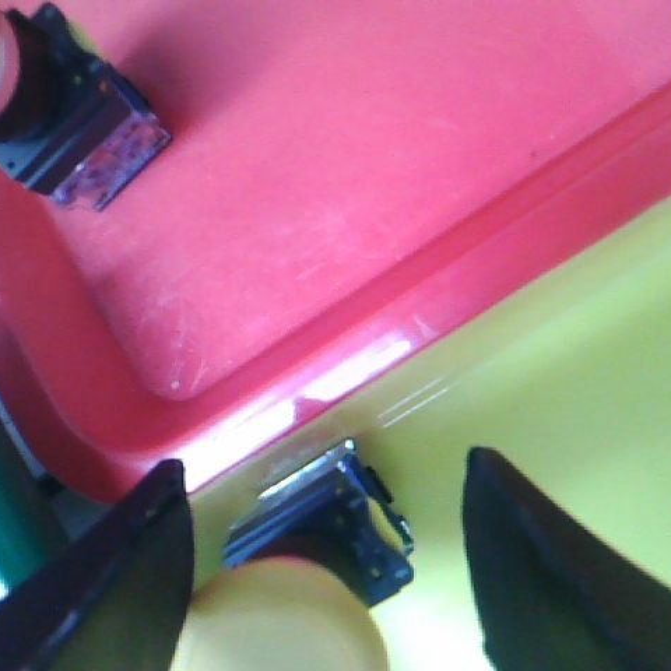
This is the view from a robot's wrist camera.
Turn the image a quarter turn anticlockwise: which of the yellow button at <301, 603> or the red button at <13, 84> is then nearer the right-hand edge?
the yellow button
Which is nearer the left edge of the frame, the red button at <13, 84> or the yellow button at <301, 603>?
the red button
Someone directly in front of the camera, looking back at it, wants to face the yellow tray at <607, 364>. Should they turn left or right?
left
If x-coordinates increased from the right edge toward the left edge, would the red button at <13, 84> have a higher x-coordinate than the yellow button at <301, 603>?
yes
